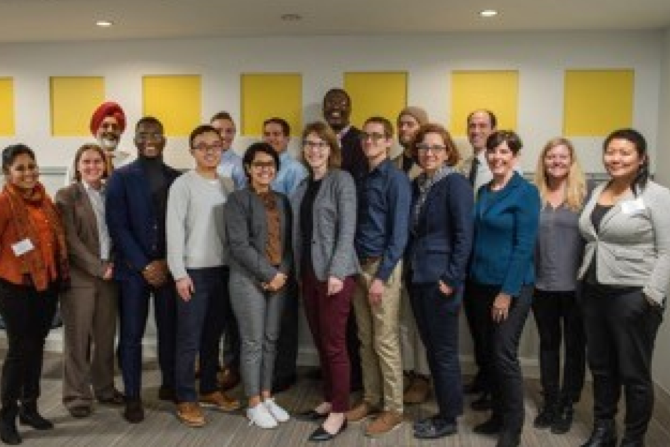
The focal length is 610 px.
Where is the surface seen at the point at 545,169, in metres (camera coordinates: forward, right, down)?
(3.20, 1.10, -0.28)

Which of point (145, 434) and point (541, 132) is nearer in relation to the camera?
point (145, 434)

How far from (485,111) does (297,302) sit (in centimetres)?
169

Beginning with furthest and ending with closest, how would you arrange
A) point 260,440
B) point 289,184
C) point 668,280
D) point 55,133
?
point 55,133, point 289,184, point 260,440, point 668,280

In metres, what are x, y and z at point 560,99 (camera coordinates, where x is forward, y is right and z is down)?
(4.33, 1.60, -0.88)

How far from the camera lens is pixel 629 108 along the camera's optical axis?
4.29m

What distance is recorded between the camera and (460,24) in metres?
4.07

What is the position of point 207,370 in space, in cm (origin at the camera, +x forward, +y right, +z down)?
(357, -75, 86)

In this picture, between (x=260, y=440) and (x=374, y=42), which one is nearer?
(x=260, y=440)

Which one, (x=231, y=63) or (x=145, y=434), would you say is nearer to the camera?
(x=145, y=434)

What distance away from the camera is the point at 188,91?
15.1ft

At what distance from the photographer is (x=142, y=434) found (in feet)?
10.7

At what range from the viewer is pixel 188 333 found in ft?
10.8

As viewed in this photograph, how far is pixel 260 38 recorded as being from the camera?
450 cm

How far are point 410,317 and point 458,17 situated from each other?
1953 mm

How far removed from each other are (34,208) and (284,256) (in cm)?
132

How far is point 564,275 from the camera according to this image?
10.2 feet

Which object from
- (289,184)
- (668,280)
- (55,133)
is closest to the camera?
(668,280)

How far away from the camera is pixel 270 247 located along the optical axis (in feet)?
10.5

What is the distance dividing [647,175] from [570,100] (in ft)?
5.59

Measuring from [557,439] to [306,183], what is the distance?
74.2 inches

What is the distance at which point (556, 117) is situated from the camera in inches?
172

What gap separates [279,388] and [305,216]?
1.36m
